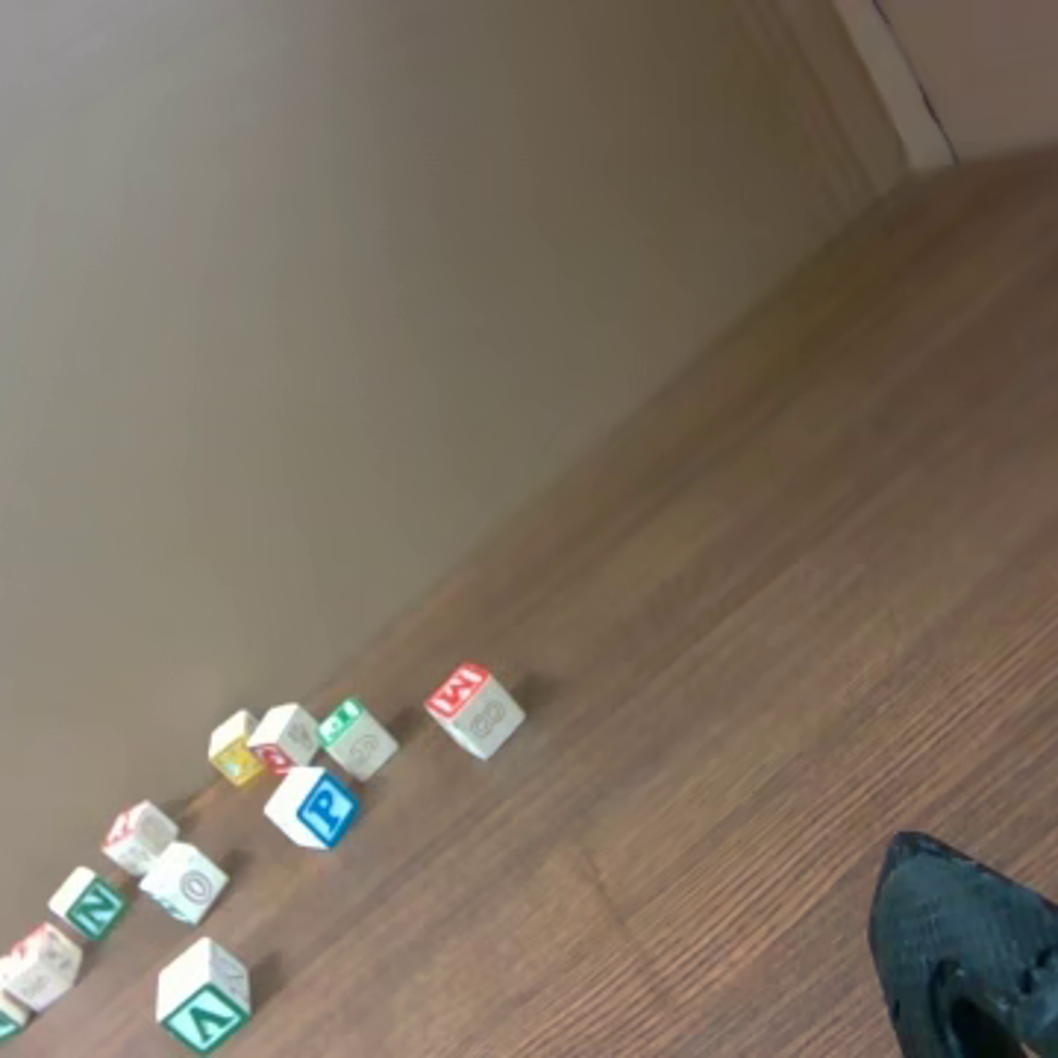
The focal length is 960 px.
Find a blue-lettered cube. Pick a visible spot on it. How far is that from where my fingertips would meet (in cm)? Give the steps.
Where the fingertips would meet: pixel (412, 876), depth ≈ 9.5 cm
Blue-lettered cube: pixel (315, 803), depth ≈ 48.4 cm
Ahead = object depth - fingertip depth = 48.4 - 9.5 = 38.9 cm
Right of the fingertips ≈ -5.0 cm
Down from the fingertips ≈ 10.6 cm
Straight-line distance = sqrt(ahead^2 + right^2 + down^2) = sqrt(38.9^2 + (-5.0)^2 + 10.6^2) = 40.6 cm
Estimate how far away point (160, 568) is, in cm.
60.7
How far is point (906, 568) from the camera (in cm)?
36.7
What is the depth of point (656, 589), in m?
0.470
